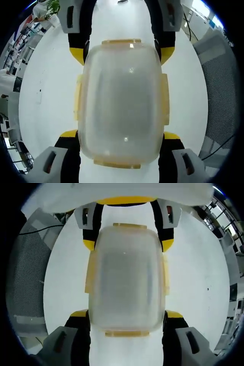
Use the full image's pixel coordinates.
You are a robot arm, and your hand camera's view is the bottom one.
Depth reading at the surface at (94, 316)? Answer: 0.091 m
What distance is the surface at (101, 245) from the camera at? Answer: 0.121 m
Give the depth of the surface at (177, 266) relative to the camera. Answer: 0.191 m
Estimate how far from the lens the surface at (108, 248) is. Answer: 0.120 m
